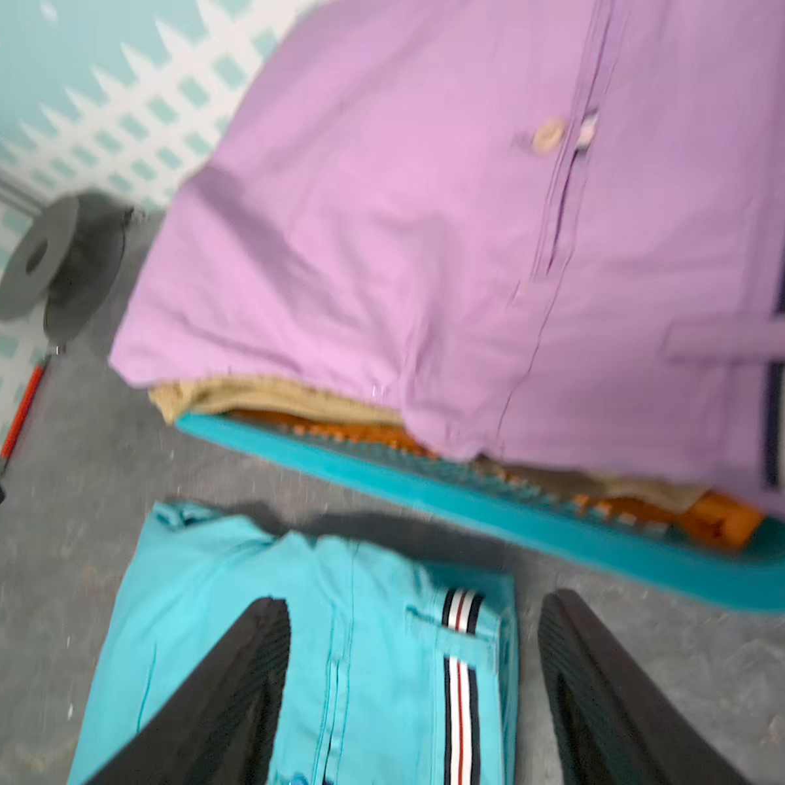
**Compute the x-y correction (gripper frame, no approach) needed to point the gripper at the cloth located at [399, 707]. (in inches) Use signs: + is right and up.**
(-0.4, -6.7)

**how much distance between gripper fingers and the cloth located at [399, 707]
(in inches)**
7.4

